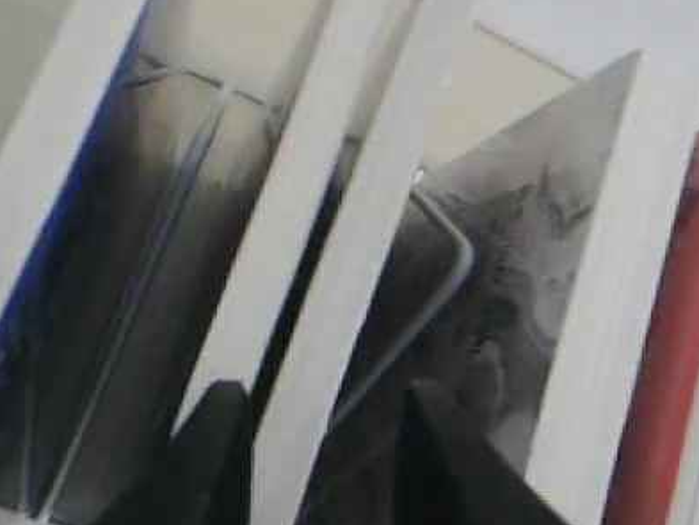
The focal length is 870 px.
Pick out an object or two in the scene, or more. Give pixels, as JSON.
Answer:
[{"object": "rack wire", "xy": [454, 239]}]

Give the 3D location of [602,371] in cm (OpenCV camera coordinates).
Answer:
(4.9, 2.1, 17.2)

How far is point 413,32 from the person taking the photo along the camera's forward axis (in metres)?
0.179

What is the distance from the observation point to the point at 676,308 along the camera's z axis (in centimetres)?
19.7

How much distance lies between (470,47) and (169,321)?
194 millimetres

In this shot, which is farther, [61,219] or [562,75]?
[562,75]

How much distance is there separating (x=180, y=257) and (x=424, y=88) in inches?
8.21

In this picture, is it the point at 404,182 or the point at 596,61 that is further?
the point at 596,61

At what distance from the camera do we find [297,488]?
14.9 centimetres

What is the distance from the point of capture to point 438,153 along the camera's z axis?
1.330ft

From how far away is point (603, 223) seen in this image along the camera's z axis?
0.585ft

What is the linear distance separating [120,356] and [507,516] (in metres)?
0.284

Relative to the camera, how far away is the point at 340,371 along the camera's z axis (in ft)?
0.511

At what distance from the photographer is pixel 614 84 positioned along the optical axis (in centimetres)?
19.7

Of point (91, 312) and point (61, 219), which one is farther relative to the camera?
point (91, 312)

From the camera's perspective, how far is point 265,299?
12.9cm

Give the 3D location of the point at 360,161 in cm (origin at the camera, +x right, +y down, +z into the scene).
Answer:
(0.2, -2.0, 16.9)
